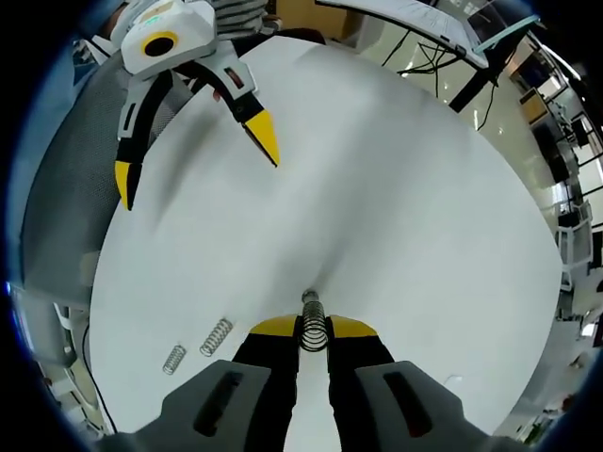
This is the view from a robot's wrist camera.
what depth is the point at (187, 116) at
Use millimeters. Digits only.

225

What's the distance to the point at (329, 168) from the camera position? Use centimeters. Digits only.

22.1

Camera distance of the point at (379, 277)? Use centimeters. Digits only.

20.3

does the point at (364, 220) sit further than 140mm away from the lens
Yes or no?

Yes.

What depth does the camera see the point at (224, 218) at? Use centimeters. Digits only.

20.3

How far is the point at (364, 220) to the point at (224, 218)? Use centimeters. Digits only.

15.2

